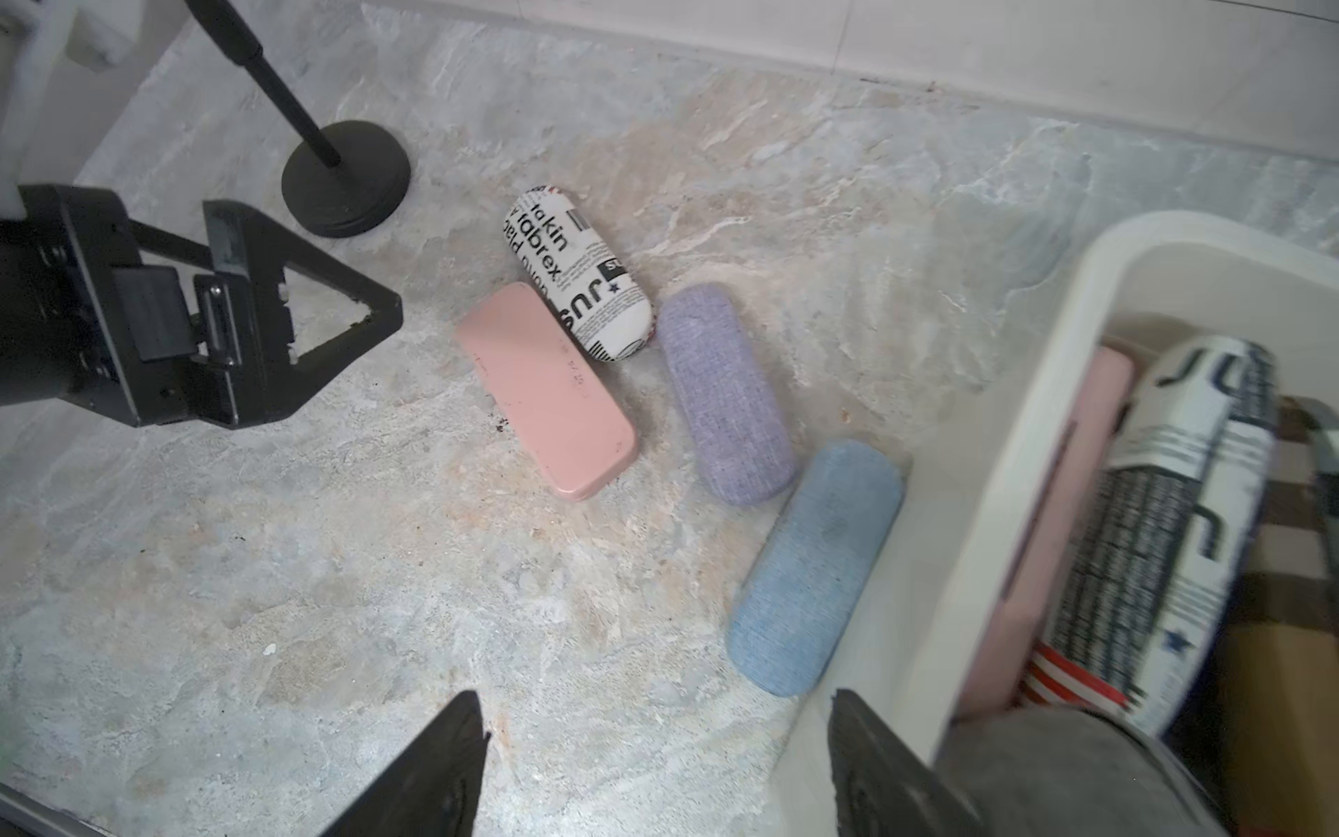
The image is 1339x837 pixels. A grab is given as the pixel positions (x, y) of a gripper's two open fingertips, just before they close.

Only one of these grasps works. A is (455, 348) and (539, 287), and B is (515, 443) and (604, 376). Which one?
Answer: B

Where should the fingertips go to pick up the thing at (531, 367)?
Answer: [[510, 437], [604, 373]]

